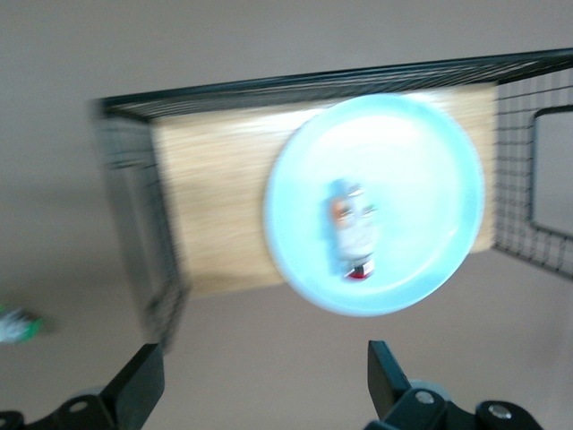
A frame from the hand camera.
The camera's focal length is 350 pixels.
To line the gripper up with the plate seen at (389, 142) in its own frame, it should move 93 millimetres to the right and 114 millimetres up.
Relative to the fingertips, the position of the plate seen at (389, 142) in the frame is higher.
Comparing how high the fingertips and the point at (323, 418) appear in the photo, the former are higher.
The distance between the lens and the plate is 288 millimetres.
